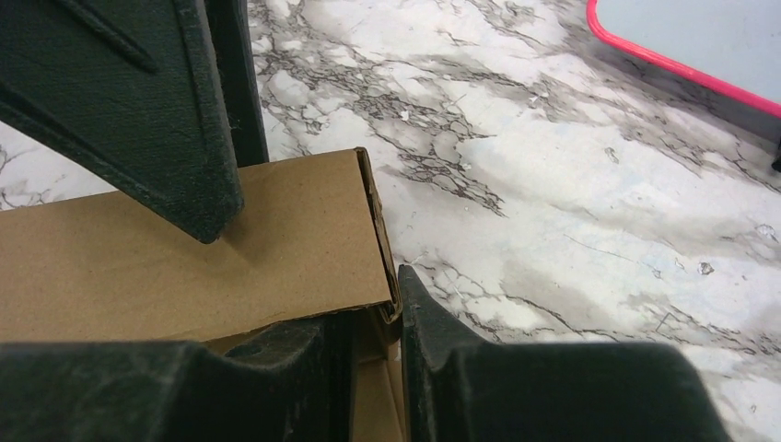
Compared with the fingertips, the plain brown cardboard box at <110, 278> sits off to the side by 6.6 cm to the left.
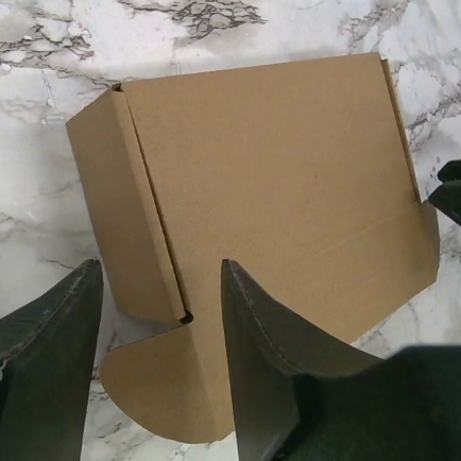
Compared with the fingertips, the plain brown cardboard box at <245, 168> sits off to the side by 3.5 cm to the right.
